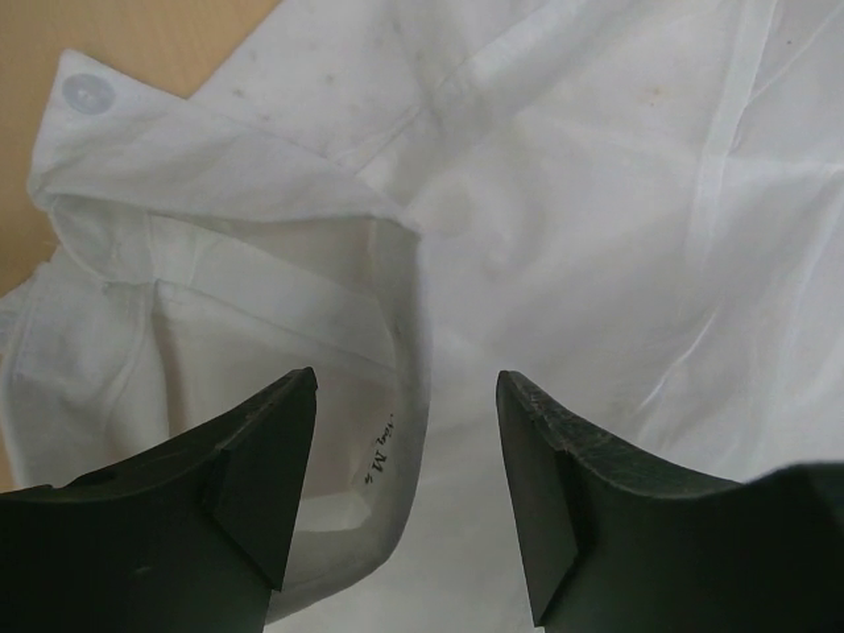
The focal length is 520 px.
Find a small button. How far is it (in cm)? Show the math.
Location: (89, 92)
Opposite edges: (89, 74), (89, 114)
Size in pixels = 114 - 74 = 40 px
Actual size: about 1.1 cm
Distance from the camera = focal length * actual size / size in pixels = 520 * 1.1 / 40 = 14.3 cm
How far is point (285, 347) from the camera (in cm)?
17.4
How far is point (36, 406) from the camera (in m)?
0.14
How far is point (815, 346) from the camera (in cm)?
19.8
